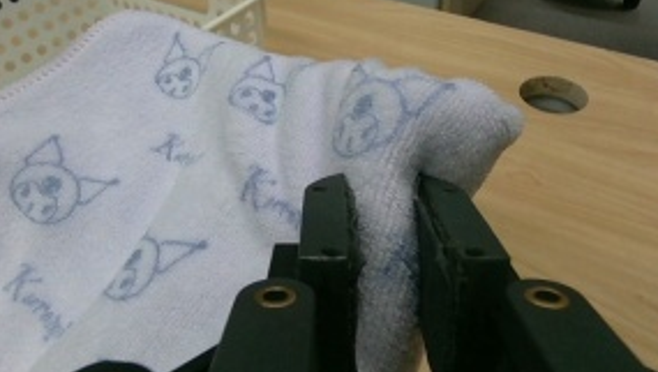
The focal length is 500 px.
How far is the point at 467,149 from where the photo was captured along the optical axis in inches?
3.73

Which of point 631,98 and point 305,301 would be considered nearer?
point 305,301

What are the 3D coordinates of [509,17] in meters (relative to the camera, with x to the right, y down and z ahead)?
(0.588, -0.550, 1.623)

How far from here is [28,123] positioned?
15.4cm

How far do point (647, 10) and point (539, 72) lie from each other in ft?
5.080

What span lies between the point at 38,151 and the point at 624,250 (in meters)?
0.278

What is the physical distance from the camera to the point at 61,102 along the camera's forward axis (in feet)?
0.535

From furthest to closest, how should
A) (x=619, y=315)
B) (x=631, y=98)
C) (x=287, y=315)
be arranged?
(x=631, y=98), (x=619, y=315), (x=287, y=315)

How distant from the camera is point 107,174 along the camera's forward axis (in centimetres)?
14.3

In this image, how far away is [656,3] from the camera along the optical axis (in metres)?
1.617

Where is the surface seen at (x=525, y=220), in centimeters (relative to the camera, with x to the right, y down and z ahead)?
(11.4, 2.0, 28.9)

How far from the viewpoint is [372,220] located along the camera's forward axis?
9.2cm

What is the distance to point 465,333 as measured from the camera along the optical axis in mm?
74

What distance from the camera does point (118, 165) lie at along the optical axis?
0.477 feet

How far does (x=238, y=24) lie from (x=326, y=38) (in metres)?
0.138

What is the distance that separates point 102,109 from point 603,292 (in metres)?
0.244

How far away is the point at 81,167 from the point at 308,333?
0.359 feet

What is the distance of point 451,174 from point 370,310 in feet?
0.101

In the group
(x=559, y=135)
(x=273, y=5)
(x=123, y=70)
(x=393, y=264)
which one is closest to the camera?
(x=393, y=264)

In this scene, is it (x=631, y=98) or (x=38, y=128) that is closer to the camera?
(x=38, y=128)

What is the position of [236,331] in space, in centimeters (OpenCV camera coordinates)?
(-1.1, 1.8, 6.2)

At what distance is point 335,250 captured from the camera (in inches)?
3.01

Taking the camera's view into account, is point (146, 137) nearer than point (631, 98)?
Yes
